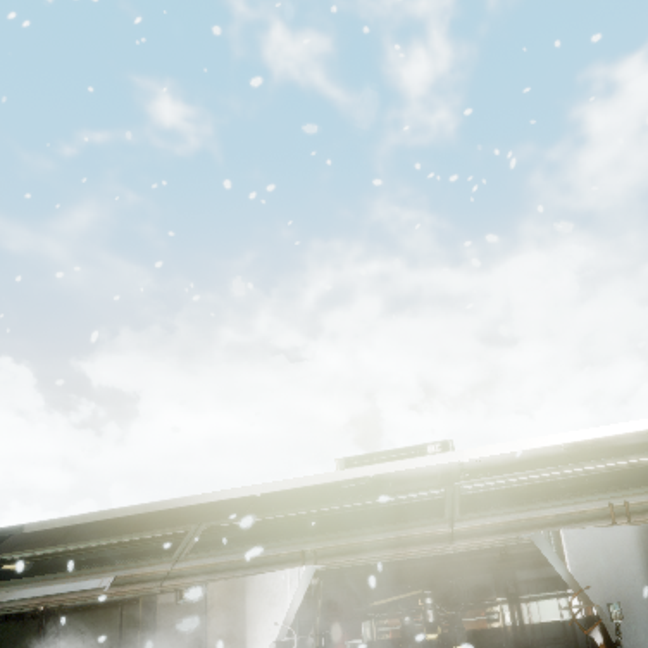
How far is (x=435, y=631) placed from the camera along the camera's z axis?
10860 millimetres

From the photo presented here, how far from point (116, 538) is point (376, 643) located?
25.5 feet

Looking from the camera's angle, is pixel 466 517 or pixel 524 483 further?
pixel 524 483

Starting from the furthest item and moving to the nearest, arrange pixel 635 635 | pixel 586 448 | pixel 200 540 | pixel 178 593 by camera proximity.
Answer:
1. pixel 200 540
2. pixel 586 448
3. pixel 178 593
4. pixel 635 635

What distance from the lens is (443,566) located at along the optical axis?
461 inches

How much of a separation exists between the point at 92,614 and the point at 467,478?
510 centimetres

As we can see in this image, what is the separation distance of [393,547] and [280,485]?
13.4 ft

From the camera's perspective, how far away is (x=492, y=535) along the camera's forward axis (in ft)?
18.0

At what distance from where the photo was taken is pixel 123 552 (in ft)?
41.4

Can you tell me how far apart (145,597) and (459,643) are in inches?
289

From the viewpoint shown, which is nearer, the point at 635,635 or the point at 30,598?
the point at 635,635

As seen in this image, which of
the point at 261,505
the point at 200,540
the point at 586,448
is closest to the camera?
the point at 586,448

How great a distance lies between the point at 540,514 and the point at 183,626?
427 cm

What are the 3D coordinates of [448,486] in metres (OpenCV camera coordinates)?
(1.59, 2.11, 6.60)

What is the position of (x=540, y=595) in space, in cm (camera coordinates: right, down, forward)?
(511, 649, 1160)

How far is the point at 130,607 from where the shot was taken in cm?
627

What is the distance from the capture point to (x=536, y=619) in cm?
1140

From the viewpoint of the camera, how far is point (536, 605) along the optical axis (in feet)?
37.8

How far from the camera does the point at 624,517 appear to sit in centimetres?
507

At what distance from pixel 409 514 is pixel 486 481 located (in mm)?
4560

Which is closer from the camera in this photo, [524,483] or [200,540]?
[524,483]

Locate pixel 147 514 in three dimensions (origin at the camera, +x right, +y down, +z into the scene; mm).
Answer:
(-3094, 3518, 10011)

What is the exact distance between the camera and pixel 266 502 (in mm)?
9014
